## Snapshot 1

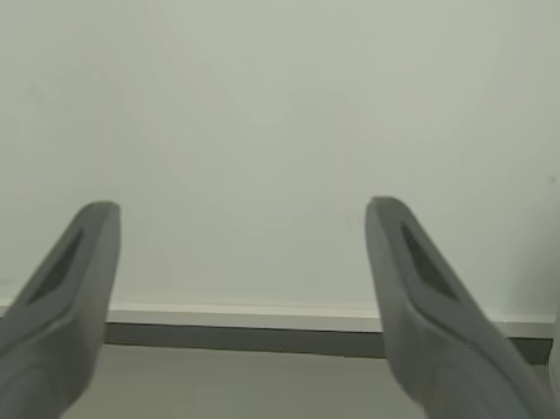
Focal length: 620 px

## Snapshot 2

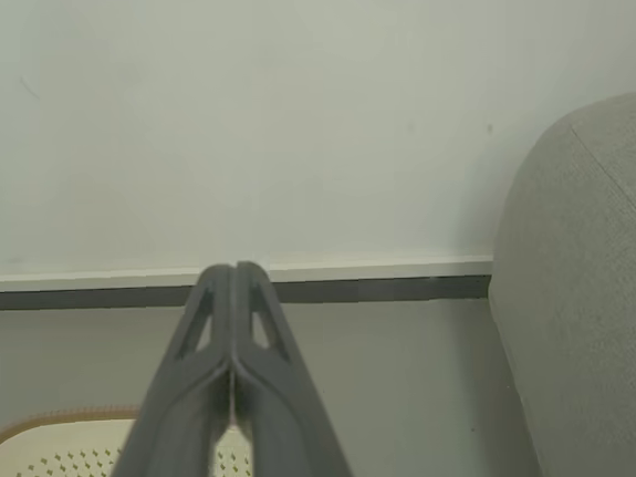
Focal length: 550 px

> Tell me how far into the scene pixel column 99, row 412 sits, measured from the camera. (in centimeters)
47.5cm
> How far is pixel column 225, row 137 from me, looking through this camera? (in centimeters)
65.5cm
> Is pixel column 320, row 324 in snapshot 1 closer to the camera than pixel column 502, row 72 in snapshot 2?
no
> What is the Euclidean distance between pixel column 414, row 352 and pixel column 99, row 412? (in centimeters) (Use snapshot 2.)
39.7cm
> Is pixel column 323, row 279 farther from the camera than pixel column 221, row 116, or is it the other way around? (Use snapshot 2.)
pixel column 323, row 279
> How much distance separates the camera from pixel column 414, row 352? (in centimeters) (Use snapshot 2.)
70.5cm
